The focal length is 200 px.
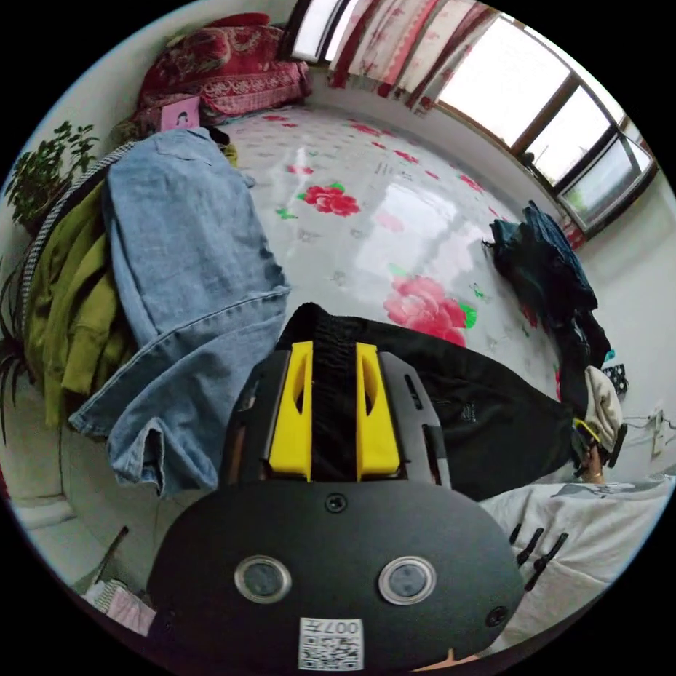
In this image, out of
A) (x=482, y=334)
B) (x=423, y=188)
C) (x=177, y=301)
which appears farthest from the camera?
(x=423, y=188)

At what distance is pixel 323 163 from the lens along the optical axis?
0.59 metres

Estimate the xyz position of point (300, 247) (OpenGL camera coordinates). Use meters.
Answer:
(-0.077, 0.188, -0.399)

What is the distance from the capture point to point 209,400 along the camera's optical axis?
20.0 cm

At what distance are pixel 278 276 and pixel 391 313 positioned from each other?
22.3cm

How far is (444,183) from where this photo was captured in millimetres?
837

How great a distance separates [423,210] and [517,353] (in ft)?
1.87

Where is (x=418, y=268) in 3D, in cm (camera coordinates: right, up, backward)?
(19.7, 17.2, -46.8)

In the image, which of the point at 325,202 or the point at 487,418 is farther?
the point at 325,202

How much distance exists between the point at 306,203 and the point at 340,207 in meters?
0.09

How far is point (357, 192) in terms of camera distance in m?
0.55

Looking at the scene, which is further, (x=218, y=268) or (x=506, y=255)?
(x=506, y=255)

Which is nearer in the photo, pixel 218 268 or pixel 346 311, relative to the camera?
pixel 218 268

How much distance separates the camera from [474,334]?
44.1 cm

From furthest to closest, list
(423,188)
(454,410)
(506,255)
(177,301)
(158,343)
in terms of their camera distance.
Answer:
1. (423,188)
2. (506,255)
3. (454,410)
4. (177,301)
5. (158,343)

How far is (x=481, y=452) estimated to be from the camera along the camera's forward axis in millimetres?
292

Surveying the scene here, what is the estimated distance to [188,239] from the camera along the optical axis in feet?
0.83

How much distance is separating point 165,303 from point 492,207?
5.668ft

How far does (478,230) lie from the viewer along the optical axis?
2.304ft

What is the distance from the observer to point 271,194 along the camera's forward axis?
1.477 ft

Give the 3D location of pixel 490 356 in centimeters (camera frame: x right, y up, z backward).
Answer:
(38.5, -4.3, -43.1)

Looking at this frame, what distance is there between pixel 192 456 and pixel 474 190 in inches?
71.04

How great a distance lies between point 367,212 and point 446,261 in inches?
10.42
